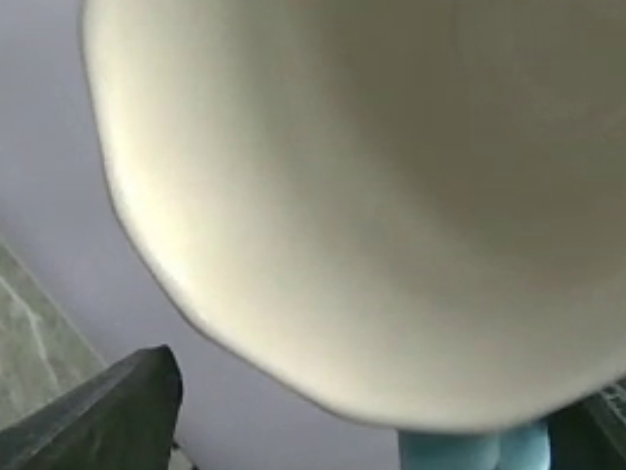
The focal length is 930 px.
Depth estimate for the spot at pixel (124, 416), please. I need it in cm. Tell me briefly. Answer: The camera is 12.3 centimetres from the spot at pixel (124, 416).
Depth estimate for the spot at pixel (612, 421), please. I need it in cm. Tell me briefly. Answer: The camera is 10.8 centimetres from the spot at pixel (612, 421).
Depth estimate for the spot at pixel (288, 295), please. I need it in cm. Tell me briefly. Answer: The camera is 11.9 centimetres from the spot at pixel (288, 295).
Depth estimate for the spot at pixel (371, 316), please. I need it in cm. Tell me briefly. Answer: The camera is 11.9 centimetres from the spot at pixel (371, 316).
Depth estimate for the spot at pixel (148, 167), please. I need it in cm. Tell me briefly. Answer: The camera is 11.5 centimetres from the spot at pixel (148, 167).
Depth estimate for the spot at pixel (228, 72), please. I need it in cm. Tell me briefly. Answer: The camera is 12.1 centimetres from the spot at pixel (228, 72).
